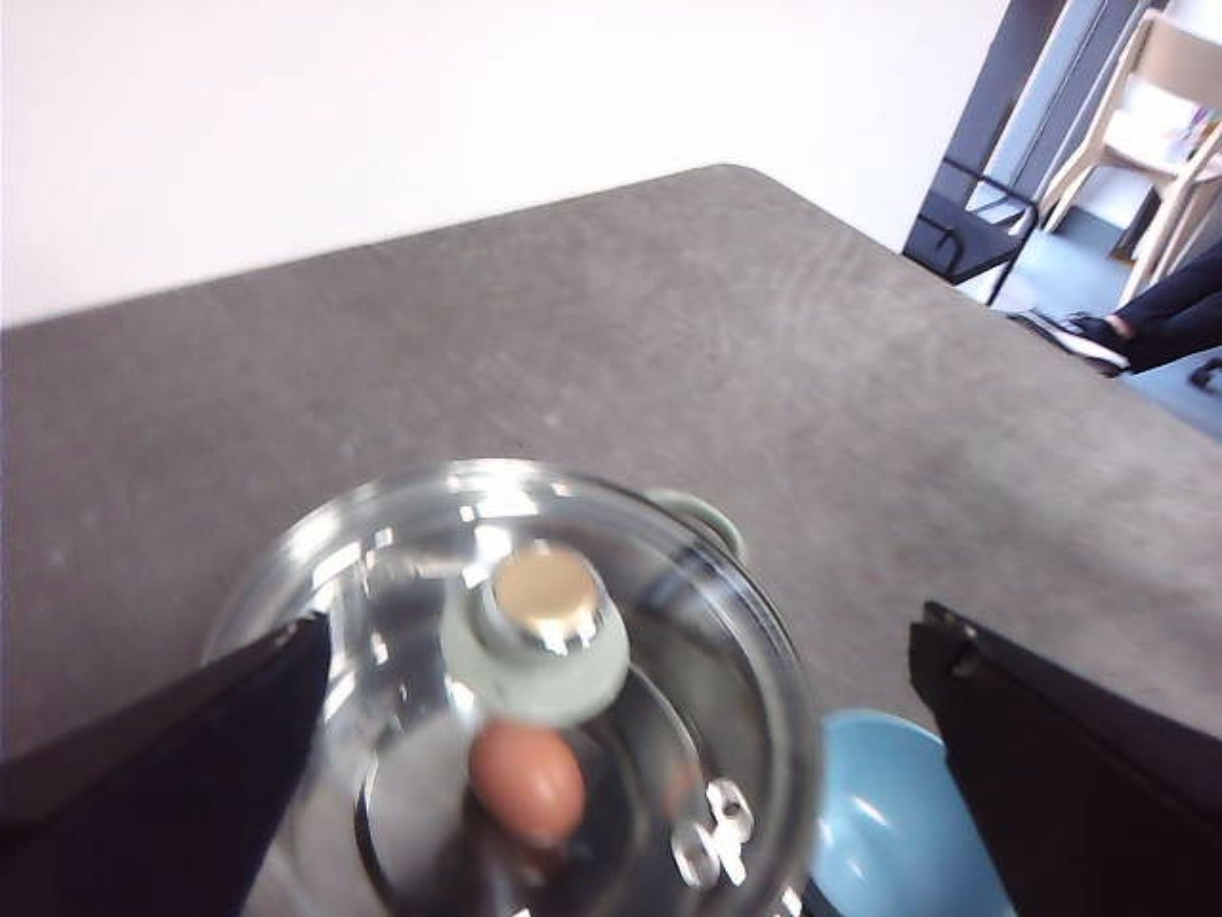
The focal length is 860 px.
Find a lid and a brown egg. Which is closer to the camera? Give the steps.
Lid: at (493, 587), depth ≈ 31.5 cm
Brown egg: at (527, 782), depth ≈ 39.0 cm
Depths: 31.5 < 39.0
Answer: lid
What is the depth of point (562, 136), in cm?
90.9
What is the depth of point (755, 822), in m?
0.347
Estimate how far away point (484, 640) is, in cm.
32.0
